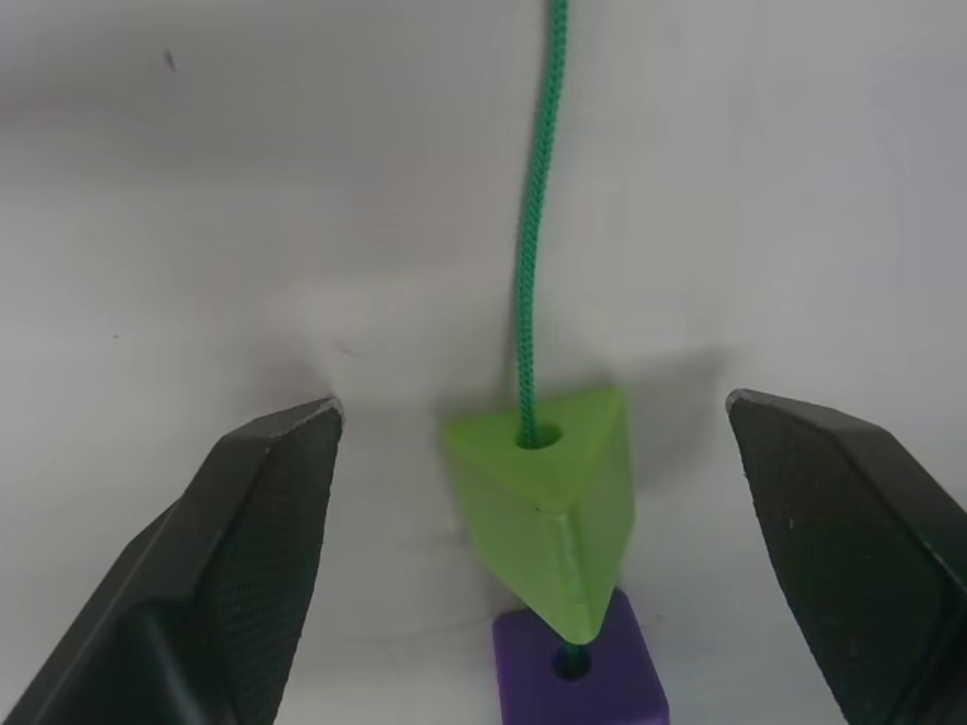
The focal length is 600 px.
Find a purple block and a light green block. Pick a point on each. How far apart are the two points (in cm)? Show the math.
Purple block: pixel (620, 694), depth ≈ 10.5 cm
Light green block: pixel (549, 512), depth ≈ 7.9 cm
Gap in the image plane ≈ 4.2 cm
Depth gap = 10.5 - 7.9 = 2.6 cm
Total distance = √(gap in the image plane² + depth gap²) = √(4.2² + 2.6²) = 4.9 cm
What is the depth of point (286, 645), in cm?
7.5
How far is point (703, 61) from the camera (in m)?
0.081
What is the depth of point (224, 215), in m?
0.086
